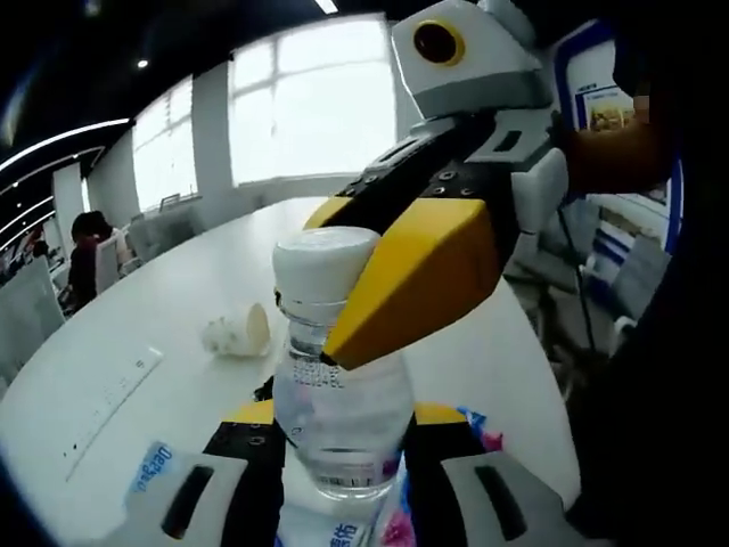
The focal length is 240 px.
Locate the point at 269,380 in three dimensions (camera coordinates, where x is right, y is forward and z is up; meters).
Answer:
(-0.103, 0.256, -0.108)

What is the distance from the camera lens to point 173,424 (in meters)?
0.189

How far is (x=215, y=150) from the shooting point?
234.4 cm

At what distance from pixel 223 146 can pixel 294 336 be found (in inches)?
129.61

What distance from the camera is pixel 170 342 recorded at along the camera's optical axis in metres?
0.318

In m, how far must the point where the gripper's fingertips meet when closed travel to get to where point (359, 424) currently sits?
0.054

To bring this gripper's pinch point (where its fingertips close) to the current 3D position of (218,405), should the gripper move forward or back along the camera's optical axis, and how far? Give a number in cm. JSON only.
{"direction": "forward", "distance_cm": 10.2}

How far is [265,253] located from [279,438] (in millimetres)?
642

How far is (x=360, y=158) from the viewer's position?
212.6 cm

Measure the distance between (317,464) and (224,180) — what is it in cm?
328.0

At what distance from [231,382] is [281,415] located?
0.767 ft

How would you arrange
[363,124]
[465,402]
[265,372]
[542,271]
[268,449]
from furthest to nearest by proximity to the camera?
[363,124] → [542,271] → [265,372] → [465,402] → [268,449]

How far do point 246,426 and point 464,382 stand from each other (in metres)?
0.251

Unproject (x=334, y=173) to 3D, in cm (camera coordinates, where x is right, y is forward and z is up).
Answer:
(-23.2, 225.5, 115.1)

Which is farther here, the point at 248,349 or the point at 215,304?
the point at 215,304

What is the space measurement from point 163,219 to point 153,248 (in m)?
0.184

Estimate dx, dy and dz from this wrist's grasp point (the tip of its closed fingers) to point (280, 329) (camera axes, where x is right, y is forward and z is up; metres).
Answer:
(-0.115, 0.231, -0.015)

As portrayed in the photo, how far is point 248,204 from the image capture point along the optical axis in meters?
2.611

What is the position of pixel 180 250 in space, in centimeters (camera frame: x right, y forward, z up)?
(-73.3, 80.0, 15.5)

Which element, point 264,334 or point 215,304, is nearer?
point 264,334

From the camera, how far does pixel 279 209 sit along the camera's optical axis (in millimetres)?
1323

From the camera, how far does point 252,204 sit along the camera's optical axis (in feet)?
8.533

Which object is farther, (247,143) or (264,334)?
(247,143)

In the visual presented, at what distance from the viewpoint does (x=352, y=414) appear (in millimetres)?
69

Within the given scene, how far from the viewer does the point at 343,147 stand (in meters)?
2.110

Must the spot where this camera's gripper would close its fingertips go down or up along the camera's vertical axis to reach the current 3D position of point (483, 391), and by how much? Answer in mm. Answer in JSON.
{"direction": "down", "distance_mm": 71}

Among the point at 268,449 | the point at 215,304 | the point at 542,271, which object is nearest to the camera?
the point at 268,449
